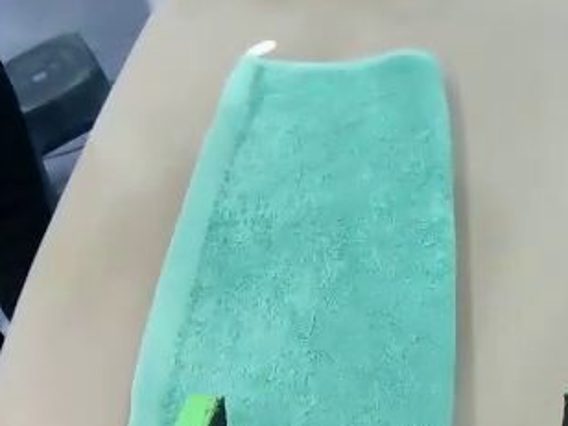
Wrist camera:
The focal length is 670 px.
* **the point at 76,59 depth from viewpoint (metres):** 1.47
* **the point at 338,28 distance from viewpoint (metres):** 0.60
* **the point at 266,82 distance from lens (metres):** 0.55
* **camera depth of the point at 78,69 (metres):** 1.45
